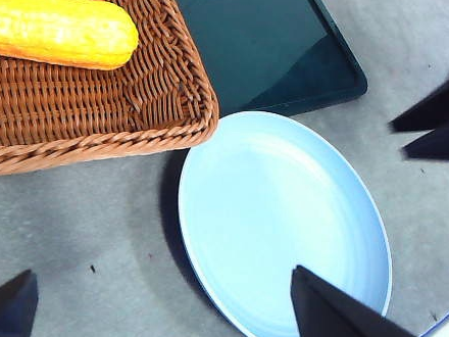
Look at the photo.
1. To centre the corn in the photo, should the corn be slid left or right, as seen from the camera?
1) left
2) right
2) right
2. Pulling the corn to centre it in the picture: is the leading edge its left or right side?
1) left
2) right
2) right
